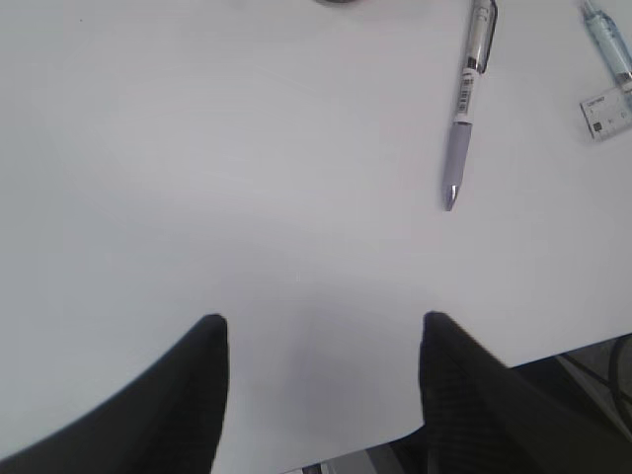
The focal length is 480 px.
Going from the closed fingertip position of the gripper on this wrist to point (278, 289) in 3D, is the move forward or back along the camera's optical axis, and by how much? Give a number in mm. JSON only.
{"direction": "forward", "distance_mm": 161}

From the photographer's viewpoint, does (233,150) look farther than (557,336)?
No

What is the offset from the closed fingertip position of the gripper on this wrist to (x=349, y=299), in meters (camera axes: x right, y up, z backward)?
(0.017, -0.015, -0.167)

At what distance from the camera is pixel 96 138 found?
0.27 meters

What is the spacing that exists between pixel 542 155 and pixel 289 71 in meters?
0.16

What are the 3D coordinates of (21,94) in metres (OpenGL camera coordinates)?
(-0.157, 0.067, -0.260)

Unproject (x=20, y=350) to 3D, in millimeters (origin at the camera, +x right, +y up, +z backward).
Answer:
(-159, -69, -263)

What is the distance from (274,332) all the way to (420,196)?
11.9 centimetres

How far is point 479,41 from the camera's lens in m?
0.29

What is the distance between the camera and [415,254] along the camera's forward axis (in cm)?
29.3

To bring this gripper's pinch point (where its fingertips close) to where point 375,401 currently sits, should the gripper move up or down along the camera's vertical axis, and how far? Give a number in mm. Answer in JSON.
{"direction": "down", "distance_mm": 76}

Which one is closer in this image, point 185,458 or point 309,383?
point 185,458

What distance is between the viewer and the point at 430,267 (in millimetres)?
295

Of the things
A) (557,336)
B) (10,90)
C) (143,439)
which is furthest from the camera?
(557,336)

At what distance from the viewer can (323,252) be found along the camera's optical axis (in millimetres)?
285

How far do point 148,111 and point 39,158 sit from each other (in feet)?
0.20

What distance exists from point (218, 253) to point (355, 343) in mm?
97

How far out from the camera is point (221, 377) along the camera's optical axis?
11.1 centimetres

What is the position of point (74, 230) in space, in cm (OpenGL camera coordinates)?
(-13.1, -0.5, -26.5)

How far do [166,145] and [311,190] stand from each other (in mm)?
85

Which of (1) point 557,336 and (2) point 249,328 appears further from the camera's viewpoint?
(1) point 557,336

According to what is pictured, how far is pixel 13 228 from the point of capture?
26.1 centimetres

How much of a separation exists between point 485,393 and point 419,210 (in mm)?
216

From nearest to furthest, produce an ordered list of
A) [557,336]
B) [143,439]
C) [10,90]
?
[143,439], [10,90], [557,336]

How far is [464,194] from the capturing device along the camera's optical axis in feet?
0.97

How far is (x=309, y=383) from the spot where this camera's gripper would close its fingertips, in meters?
0.18

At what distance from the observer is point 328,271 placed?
0.937 ft
